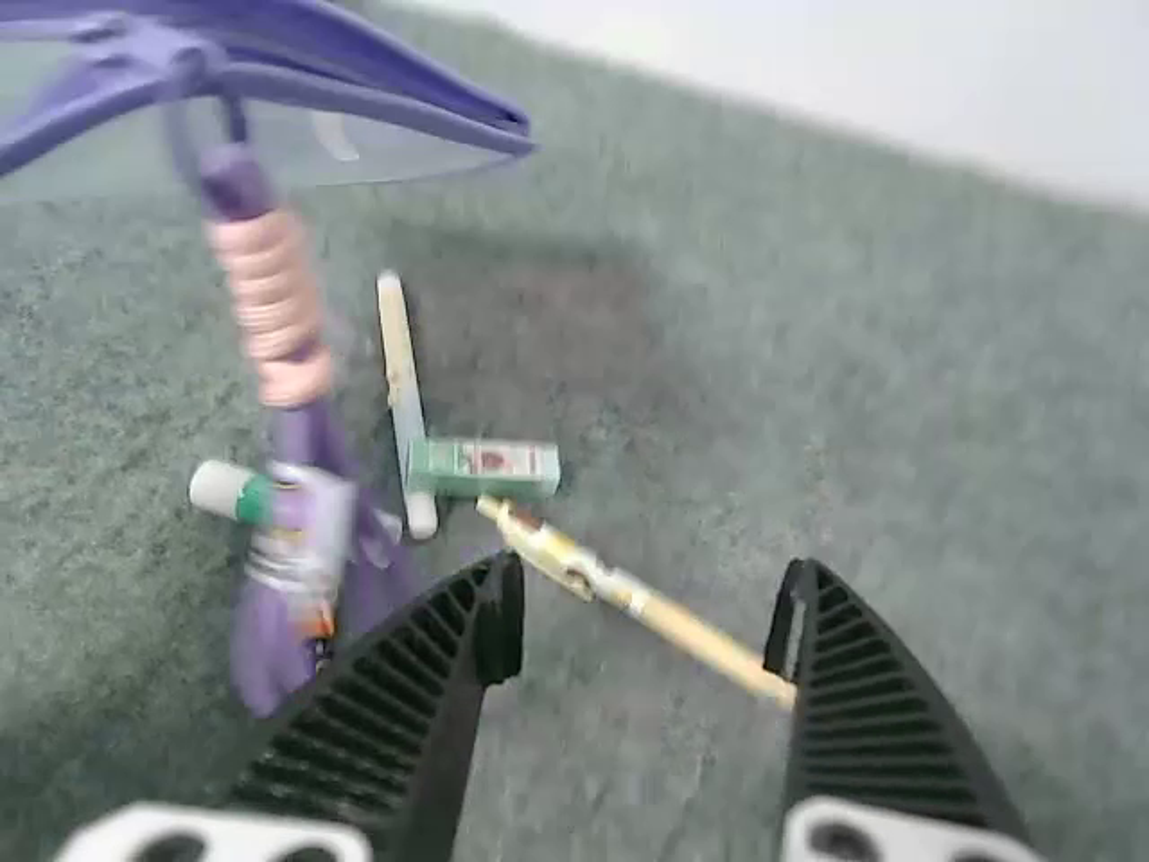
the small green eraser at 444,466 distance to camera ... 31 cm
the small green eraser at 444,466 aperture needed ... 2 cm
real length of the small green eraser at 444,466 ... 6 cm
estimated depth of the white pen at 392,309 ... 38 cm
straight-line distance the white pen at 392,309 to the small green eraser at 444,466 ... 10 cm
